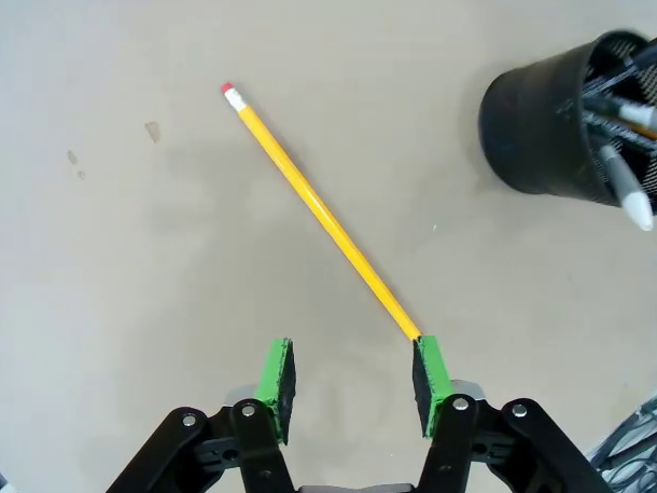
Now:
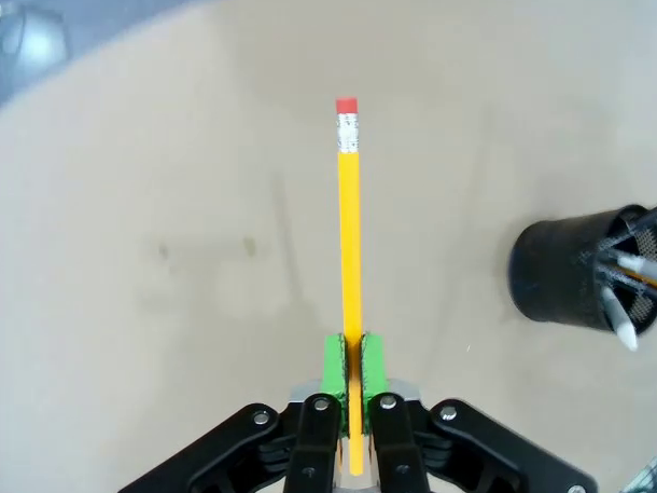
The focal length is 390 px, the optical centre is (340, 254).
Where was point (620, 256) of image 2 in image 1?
[620, 104]
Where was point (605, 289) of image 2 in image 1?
[605, 148]
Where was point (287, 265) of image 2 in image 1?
[197, 150]
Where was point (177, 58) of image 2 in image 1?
out of view
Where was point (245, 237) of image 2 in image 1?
[149, 127]
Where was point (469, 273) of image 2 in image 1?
[426, 135]
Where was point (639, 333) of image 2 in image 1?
[656, 209]
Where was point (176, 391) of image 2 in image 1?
[107, 310]
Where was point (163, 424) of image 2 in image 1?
[103, 348]
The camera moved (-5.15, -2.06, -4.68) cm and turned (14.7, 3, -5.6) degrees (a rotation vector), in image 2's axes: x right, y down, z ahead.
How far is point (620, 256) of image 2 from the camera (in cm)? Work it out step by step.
Match in image 1: (620, 104)
Lens distortion: too large to triangulate
Depth by eye ≈ 20.8 cm
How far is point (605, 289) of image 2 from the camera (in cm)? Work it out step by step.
Match in image 1: (605, 148)
Lens distortion: too large to triangulate
Depth by eye ≈ 19.7 cm
